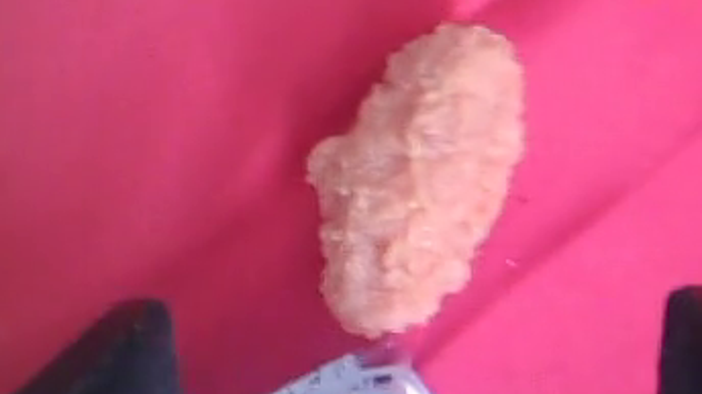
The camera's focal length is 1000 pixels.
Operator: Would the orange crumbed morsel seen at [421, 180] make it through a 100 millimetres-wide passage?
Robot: Yes
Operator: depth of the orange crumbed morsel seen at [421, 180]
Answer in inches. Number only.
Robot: 8.4
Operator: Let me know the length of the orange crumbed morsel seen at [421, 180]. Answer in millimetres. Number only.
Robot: 72
